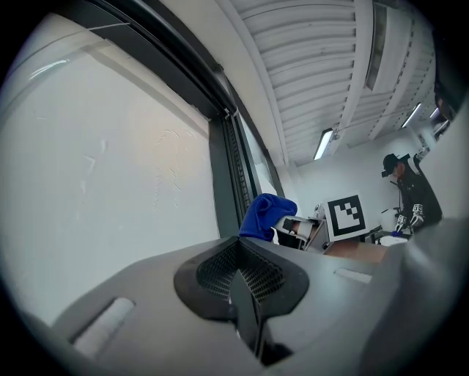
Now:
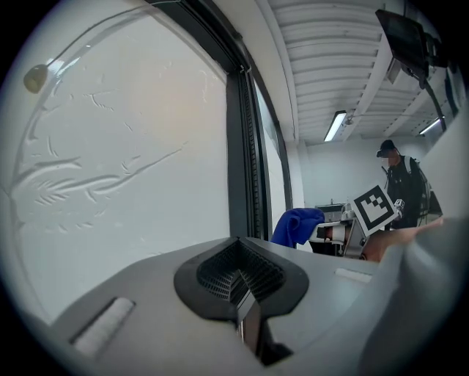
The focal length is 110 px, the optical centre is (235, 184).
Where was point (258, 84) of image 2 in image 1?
[243, 116]
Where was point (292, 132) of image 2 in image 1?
[281, 157]
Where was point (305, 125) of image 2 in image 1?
[292, 148]
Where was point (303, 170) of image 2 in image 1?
[298, 191]
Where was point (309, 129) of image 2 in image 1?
[297, 150]
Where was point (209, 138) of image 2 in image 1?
hidden
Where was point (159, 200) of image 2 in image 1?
out of view
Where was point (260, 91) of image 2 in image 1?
[246, 123]
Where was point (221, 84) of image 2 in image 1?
[202, 140]
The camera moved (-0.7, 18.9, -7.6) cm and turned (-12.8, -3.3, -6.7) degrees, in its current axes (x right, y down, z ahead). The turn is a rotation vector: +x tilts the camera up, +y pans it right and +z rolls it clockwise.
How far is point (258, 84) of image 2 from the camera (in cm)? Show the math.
In image 1: (243, 116)
Lens distortion: too large to triangulate
Depth by eye ≈ 116.2 cm
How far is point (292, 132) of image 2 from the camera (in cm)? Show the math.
In image 1: (281, 157)
Lens distortion: too large to triangulate
Depth by eye ≈ 235.6 cm
